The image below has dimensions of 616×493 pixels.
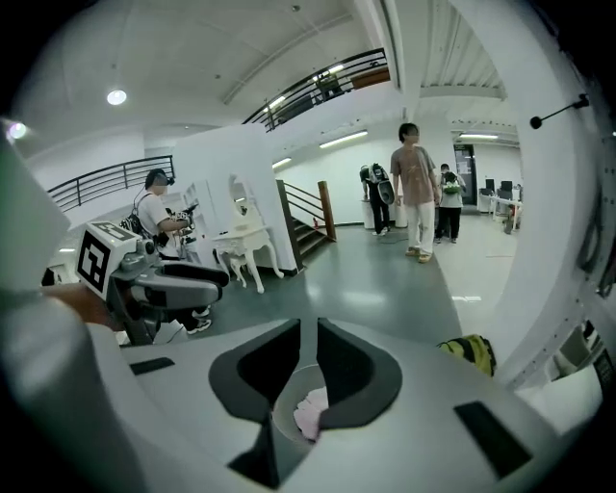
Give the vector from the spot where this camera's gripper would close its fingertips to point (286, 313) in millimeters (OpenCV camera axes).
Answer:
(-208, 582, 1230)

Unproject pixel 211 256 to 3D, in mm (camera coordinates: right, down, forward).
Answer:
(-1872, 162, 2500)

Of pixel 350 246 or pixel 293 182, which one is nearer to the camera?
pixel 350 246

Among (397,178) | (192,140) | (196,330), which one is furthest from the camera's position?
(192,140)

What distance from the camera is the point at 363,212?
10.898ft

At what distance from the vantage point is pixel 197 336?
3.725 ft

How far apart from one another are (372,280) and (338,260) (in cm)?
73.6

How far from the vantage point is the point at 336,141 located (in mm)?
2959

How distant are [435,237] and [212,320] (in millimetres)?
4125

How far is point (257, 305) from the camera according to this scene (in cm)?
153.0

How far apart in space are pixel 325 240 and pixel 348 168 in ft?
6.799

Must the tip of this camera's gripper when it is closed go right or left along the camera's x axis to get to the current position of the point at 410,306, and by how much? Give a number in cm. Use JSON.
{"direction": "right", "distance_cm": 87.6}

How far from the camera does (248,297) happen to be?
172.2 centimetres

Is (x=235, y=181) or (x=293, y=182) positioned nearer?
(x=235, y=181)

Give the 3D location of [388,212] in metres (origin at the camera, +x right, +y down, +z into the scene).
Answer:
(1.703, -0.766, 2.827)

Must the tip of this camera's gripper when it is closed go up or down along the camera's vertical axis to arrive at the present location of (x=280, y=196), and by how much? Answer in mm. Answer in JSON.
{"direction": "up", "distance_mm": 709}

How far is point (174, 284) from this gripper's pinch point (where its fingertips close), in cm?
13.8

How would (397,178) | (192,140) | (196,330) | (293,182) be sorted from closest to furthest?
(196,330), (397,178), (192,140), (293,182)

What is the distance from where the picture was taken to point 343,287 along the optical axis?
155.4 cm

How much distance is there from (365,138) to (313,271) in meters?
3.478

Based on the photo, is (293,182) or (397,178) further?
(293,182)

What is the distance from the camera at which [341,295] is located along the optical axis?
56.67 inches

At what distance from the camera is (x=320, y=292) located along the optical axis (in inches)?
61.10

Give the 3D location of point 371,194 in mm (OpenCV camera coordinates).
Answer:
(1304, -1110, 2795)

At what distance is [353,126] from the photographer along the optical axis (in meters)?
2.852

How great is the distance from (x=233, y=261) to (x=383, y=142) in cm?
403.2

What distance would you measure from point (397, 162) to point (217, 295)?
212.8 centimetres
